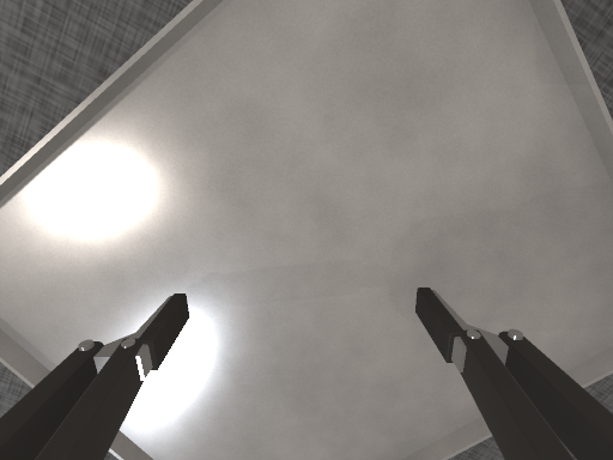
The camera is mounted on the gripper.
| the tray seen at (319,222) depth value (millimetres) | 150 |
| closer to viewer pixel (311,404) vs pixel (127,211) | pixel (127,211) |
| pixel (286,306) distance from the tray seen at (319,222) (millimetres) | 47 |
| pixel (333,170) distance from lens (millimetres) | 143 |
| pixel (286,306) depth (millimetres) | 162 |
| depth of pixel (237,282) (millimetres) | 158 |
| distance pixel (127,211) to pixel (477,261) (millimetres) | 169 |
